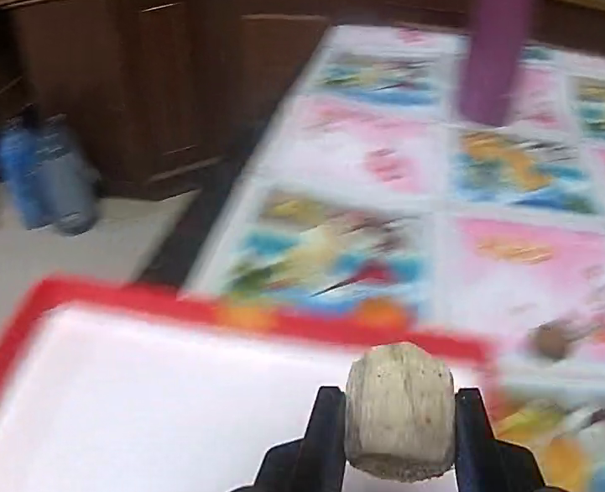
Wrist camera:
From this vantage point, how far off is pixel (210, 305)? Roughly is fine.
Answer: That's 26 centimeters.
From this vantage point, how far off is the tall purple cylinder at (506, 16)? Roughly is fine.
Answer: That's 40 centimeters.
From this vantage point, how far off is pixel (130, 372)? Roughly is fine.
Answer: That's 26 centimeters.
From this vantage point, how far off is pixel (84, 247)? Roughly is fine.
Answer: That's 152 centimeters.
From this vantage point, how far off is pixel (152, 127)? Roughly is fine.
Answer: That's 152 centimeters.
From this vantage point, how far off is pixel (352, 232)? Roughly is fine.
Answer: That's 36 centimeters.
